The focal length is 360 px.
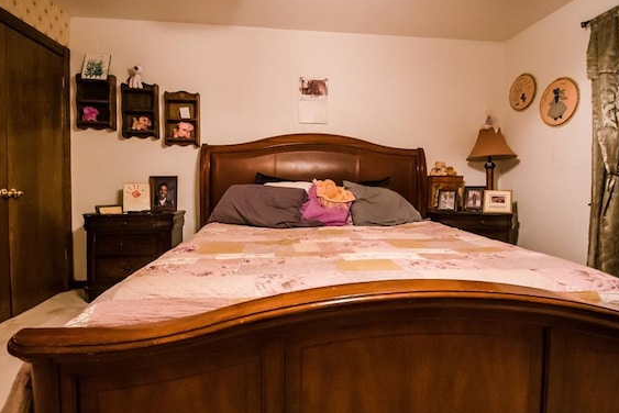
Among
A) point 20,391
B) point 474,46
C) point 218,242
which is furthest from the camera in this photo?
point 474,46

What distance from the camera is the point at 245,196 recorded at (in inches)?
102

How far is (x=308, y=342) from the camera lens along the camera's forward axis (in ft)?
2.91

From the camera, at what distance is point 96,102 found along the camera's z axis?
299cm

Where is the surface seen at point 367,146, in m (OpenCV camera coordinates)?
(0.52, -0.53, 3.25)

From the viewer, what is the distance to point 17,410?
782 millimetres

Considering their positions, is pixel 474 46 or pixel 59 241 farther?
pixel 474 46

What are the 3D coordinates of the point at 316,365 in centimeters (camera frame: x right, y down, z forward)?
(2, 40, 90)

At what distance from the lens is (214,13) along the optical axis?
296 centimetres

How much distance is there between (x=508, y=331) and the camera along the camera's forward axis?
965mm

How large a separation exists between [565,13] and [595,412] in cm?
298

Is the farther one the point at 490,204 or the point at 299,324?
the point at 490,204

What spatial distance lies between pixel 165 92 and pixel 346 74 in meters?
1.61

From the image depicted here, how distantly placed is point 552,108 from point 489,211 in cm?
94

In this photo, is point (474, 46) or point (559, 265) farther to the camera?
point (474, 46)

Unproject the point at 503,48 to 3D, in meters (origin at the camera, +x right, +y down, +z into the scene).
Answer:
(1.86, -1.52, 3.53)

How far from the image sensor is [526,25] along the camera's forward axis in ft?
10.4

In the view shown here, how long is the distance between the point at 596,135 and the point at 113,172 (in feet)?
12.0

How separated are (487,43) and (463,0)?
94 centimetres

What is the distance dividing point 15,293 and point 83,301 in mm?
434

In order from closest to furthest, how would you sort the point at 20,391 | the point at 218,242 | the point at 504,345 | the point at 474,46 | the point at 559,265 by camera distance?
1. the point at 20,391
2. the point at 504,345
3. the point at 559,265
4. the point at 218,242
5. the point at 474,46

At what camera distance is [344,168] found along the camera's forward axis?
317 centimetres

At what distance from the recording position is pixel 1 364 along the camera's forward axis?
1.87 m
